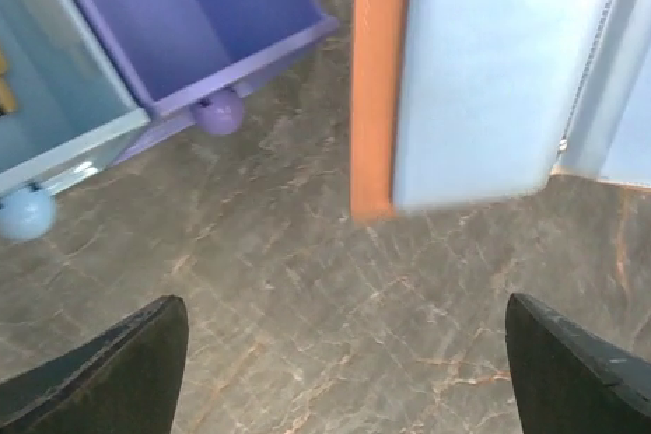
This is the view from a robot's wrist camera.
How far does the hand have to reach forward to get level with the leather near column 381, row 16? Tell me briefly. 6.7 centimeters more.
Must the end effector translate rightward to align with the leather near column 381, row 16? Write 1 for yes and 0 for no. 1
